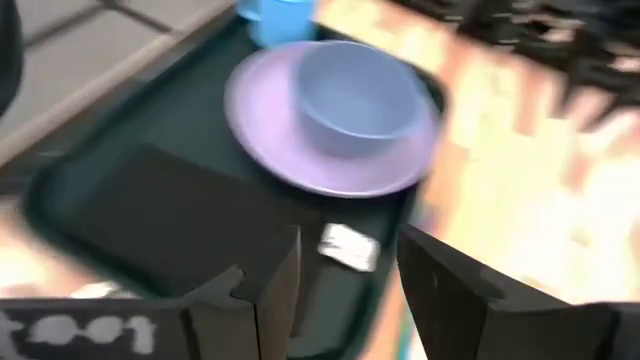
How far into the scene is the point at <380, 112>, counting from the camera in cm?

The picture puts the point at <380, 112> at a depth of 40.8 cm.

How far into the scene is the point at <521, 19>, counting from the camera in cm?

The picture puts the point at <521, 19> at a depth of 59.7 cm.

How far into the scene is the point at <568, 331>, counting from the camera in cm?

The picture puts the point at <568, 331> at a depth of 4.3 cm.

